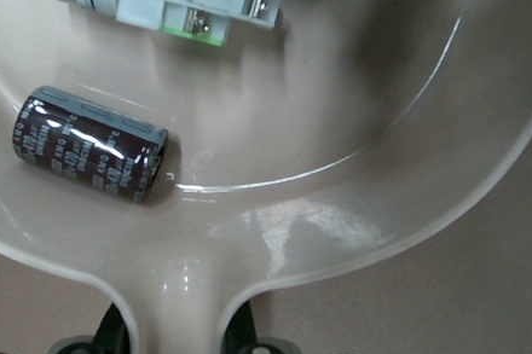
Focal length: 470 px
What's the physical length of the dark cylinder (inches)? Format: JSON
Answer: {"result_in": 2.3}
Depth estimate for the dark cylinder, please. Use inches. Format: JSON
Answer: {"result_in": 7.2}
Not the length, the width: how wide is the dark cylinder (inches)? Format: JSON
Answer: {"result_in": 1.2}
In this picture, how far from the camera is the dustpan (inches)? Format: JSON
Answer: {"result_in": 7.7}
